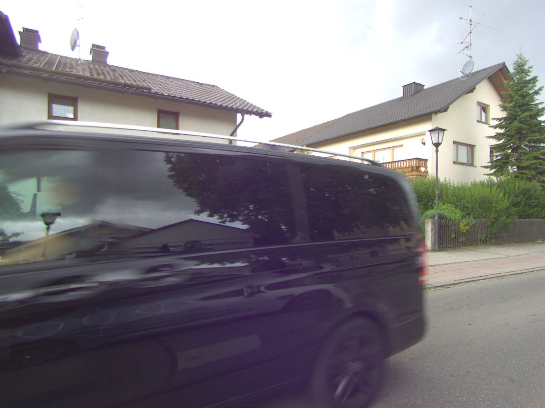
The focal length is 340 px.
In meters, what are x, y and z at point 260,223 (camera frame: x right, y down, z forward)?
(-0.08, 0.12, 2.08)

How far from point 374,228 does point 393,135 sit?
69.0ft

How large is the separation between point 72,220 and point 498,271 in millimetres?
9546

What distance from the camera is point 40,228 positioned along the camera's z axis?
153 cm

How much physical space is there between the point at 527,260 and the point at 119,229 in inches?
469

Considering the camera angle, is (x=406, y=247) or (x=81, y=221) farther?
(x=406, y=247)

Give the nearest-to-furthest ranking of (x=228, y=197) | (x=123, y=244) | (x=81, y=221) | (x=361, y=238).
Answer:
(x=81, y=221) < (x=228, y=197) < (x=361, y=238) < (x=123, y=244)

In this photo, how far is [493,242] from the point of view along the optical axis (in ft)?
46.9

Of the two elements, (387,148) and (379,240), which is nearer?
(379,240)

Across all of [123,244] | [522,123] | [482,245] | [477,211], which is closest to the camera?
[123,244]

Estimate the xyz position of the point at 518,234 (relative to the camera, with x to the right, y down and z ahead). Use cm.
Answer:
(1110, 134, 1576)

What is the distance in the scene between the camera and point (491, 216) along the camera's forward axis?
46.8ft

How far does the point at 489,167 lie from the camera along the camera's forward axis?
23433 millimetres

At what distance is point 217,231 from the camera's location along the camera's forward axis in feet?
7.34

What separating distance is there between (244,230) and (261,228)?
158 millimetres

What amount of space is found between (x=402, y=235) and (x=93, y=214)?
222cm

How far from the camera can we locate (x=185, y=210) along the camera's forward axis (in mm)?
2506

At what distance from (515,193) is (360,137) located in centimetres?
979

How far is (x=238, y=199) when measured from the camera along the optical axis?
206cm

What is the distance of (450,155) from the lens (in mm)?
21261

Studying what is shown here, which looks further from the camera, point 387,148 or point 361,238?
point 387,148

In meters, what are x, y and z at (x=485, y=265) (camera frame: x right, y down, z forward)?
(5.66, 1.59, 9.25)

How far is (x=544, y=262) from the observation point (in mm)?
9937
